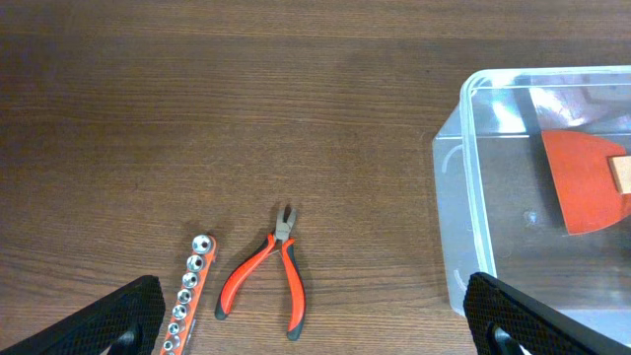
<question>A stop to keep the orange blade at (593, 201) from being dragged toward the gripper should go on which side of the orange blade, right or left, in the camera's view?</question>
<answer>Left</answer>
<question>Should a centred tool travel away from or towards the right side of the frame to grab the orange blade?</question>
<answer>Towards</answer>
